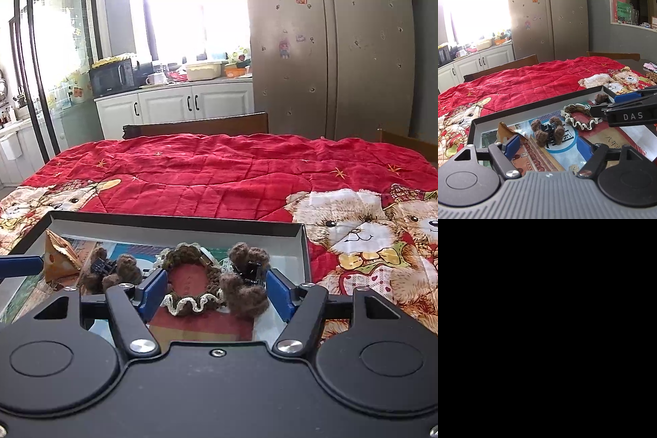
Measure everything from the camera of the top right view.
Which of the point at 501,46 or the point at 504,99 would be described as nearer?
the point at 504,99

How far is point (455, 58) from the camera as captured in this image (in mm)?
1353

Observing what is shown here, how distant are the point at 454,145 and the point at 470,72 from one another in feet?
5.358

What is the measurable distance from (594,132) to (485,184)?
21.3 cm

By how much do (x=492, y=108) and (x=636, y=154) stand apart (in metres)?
0.338

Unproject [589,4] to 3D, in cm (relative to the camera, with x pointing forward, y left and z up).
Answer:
(108.3, -51.8, 130.9)

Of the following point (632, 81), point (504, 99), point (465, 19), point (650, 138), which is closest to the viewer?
point (650, 138)

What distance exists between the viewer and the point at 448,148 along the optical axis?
0.216 meters

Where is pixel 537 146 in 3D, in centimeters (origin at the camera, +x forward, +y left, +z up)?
(21.1, 1.7, -6.5)

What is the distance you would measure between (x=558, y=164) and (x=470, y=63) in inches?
70.35

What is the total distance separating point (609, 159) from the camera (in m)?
0.084

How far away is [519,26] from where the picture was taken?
3.496 ft

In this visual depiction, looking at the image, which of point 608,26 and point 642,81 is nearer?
point 642,81

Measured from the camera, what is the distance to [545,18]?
42.40 inches

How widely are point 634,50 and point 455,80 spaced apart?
222.9cm

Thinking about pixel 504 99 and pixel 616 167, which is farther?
pixel 504 99

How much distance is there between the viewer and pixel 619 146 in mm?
189

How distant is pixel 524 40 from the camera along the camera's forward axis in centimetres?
116.9

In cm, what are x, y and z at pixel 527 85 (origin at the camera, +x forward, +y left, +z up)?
(40.5, 6.4, 7.7)

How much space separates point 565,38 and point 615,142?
1.379 meters

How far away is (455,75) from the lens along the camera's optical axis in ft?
4.632

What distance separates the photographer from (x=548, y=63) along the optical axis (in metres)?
0.554

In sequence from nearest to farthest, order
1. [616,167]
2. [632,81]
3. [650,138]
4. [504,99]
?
1. [616,167]
2. [650,138]
3. [504,99]
4. [632,81]
